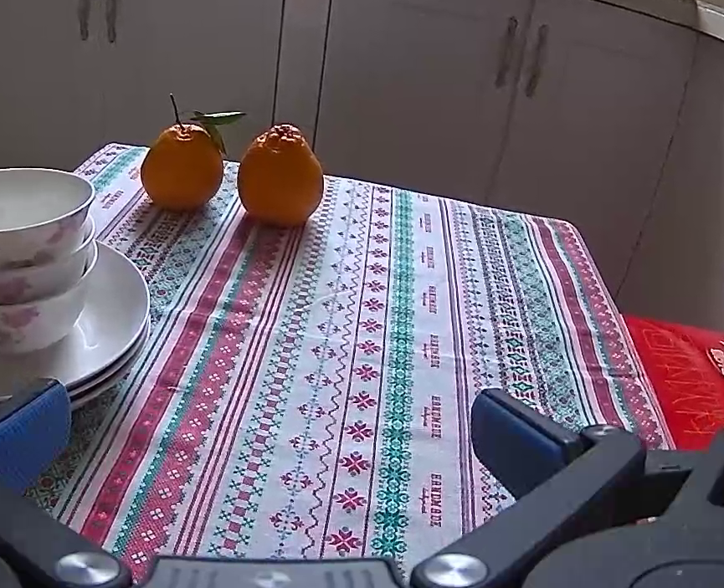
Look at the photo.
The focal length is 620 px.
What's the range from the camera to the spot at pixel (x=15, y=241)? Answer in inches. 11.2 in
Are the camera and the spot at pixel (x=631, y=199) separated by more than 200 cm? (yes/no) no
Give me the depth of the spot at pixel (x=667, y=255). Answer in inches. 47.1 in
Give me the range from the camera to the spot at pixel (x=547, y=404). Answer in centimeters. 43.3 cm
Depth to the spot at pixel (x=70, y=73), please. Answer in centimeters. 111.8 cm
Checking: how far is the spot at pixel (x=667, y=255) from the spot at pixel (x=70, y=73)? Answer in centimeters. 129.5 cm
